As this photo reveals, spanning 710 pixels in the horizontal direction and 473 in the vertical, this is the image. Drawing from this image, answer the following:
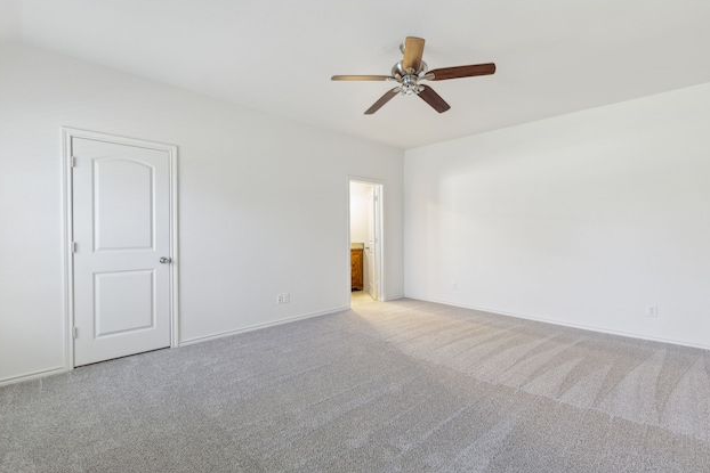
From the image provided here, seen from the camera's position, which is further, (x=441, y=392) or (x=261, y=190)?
(x=261, y=190)

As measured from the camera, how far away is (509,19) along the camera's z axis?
7.63 feet

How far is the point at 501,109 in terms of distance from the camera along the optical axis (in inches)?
157

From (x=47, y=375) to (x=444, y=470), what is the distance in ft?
10.5

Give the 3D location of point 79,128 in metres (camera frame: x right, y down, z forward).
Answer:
(-2.43, -0.95, 2.85)

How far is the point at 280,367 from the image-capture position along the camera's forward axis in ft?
9.61

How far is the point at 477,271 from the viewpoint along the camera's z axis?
16.6 ft

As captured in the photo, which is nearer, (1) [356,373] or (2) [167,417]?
(2) [167,417]

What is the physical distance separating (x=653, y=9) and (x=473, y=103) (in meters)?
1.67

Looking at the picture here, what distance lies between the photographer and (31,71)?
264cm

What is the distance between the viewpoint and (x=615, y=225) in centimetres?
387

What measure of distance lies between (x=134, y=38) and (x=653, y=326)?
5.73 m

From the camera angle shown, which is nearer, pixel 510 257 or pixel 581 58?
pixel 581 58

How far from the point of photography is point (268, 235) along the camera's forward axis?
4.14 metres

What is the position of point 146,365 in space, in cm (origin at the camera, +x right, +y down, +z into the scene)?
(-189, 117, 296)

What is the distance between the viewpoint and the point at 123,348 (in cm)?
312

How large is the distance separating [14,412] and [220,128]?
2.96 m

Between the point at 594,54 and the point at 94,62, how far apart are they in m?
4.35

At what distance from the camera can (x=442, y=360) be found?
306 centimetres

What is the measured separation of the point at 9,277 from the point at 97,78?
1.85 m

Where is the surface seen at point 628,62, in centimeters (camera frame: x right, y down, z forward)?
(242, -154, 292)

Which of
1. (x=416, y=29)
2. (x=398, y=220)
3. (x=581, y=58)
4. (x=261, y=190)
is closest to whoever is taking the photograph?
(x=416, y=29)

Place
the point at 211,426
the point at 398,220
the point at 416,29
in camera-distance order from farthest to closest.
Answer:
the point at 398,220
the point at 416,29
the point at 211,426
